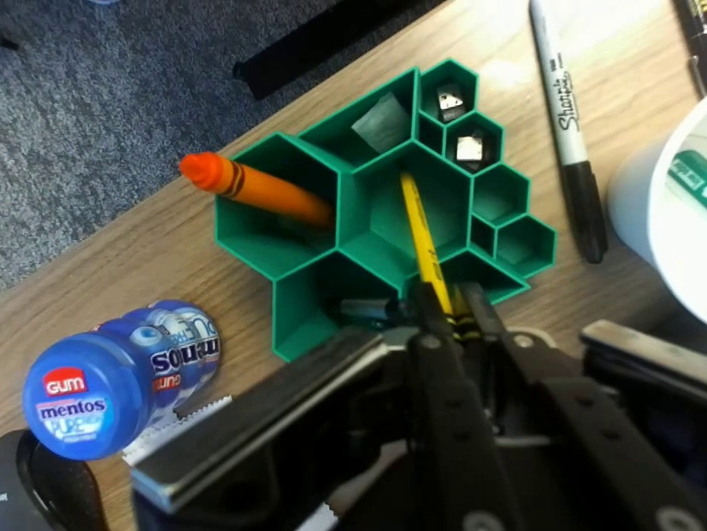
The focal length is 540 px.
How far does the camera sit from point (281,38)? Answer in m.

1.004 meters

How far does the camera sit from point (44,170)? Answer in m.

1.153 meters

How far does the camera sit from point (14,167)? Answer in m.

1.163 meters

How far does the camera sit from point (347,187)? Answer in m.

0.232 meters

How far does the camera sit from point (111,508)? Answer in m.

0.075 meters

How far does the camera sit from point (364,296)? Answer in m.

0.292 meters

